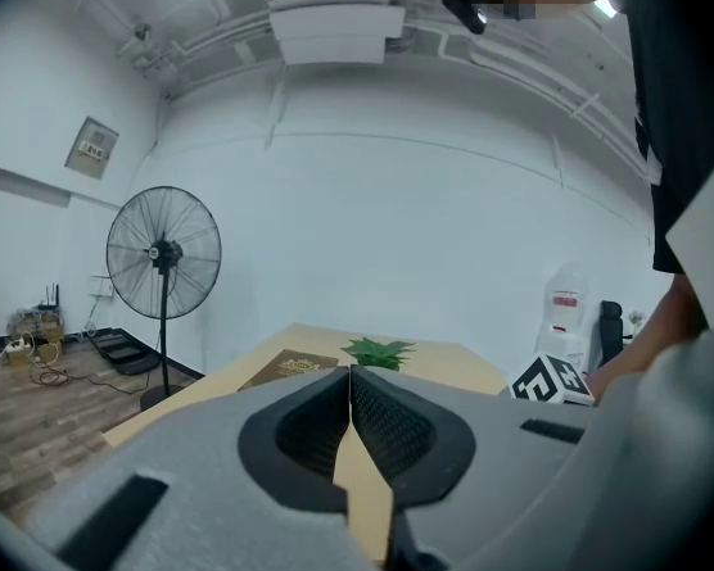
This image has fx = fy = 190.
Question: what is distance between the spot at (188, 181) and the spot at (326, 126)
a. 130.0cm
b. 63.0cm
Answer: a

Question: From where this photo was taken, how far away is the spot at (450, 182)?
a. 116.9cm
b. 210.3cm
c. 378.2cm
Answer: a

Question: What distance separates the spot at (343, 300) from the camera?
a. 119.6cm
b. 201.8cm
c. 70.9cm
Answer: a

